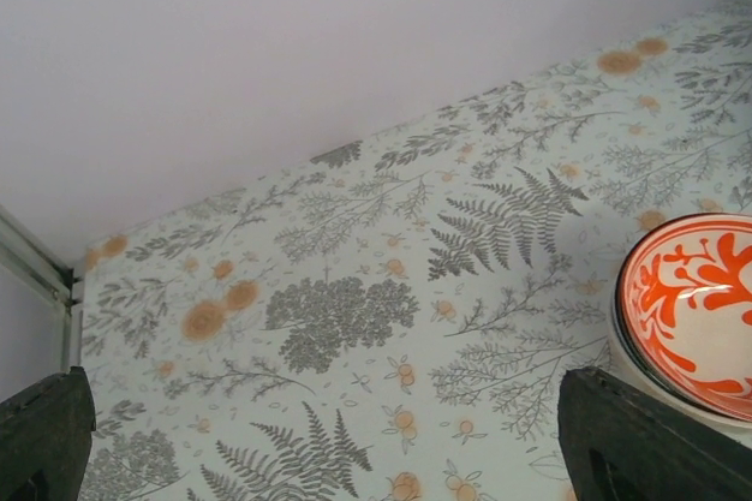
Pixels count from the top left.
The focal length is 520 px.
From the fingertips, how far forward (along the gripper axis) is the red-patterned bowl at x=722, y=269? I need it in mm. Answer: Roughly 201 mm.
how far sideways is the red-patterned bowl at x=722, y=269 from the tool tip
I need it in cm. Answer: Maybe 24.6 cm to the right.
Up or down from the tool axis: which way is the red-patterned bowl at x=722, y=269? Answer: You'd move down.
